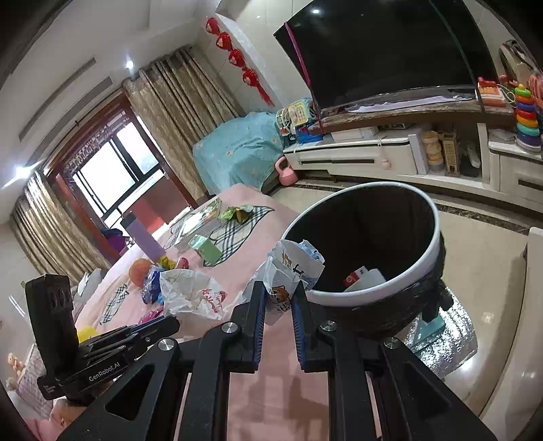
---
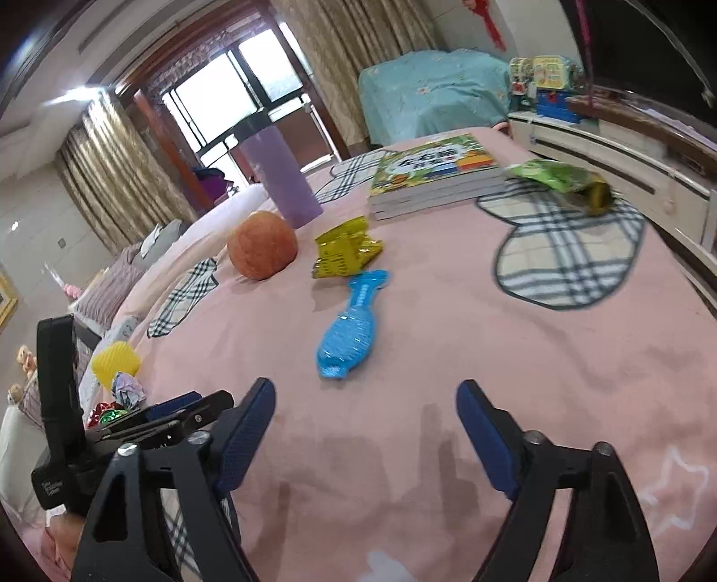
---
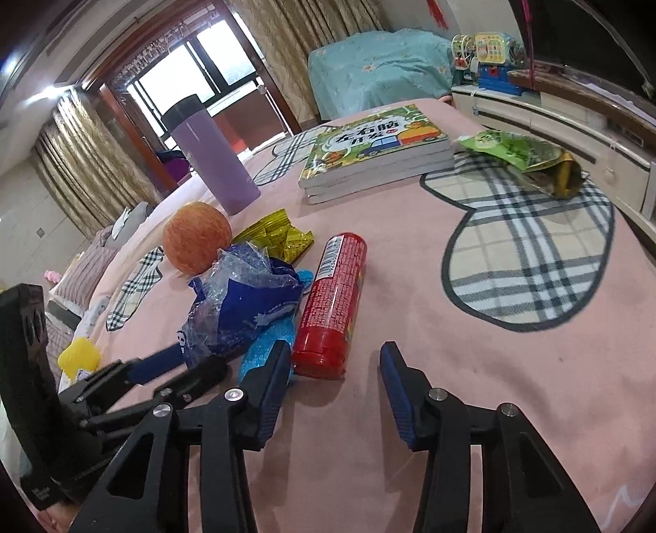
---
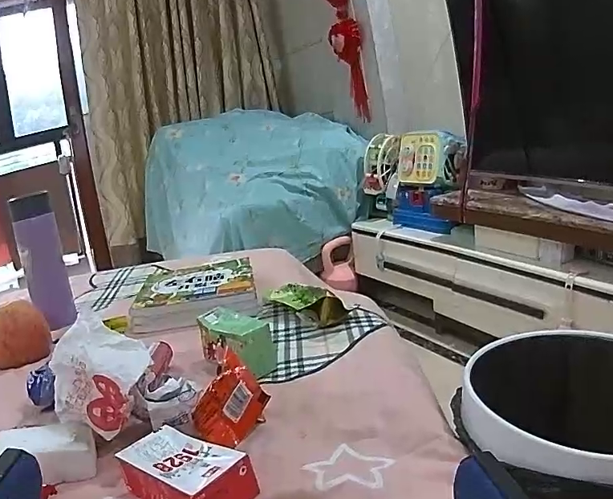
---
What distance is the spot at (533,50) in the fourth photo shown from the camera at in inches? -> The depth is 49.8 inches.
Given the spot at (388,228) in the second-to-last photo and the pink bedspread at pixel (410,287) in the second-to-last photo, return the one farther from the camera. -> That's the spot at (388,228) in the second-to-last photo.
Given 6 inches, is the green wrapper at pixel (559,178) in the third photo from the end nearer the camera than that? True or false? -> false
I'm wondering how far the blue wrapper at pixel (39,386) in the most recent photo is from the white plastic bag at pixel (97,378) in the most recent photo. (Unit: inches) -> They're about 4.6 inches apart.
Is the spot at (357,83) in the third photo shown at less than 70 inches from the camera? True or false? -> true
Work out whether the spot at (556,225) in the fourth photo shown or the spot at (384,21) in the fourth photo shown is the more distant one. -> The spot at (384,21) in the fourth photo shown is farther.
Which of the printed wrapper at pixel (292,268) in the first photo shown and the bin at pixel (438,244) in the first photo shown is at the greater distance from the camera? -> It would be the bin.
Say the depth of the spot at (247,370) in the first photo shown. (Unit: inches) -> Maybe 2.5 inches.
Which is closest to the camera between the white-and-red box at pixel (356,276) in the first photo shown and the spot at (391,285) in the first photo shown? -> The spot at (391,285) in the first photo shown is nearer the lens.
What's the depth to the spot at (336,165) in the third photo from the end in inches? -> 22.2 inches or so.
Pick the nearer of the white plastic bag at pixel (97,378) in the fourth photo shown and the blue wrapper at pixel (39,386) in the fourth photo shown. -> The closer one is the white plastic bag.
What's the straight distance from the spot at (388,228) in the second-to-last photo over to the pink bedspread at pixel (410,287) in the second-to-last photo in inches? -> Looks like 2.4 inches.
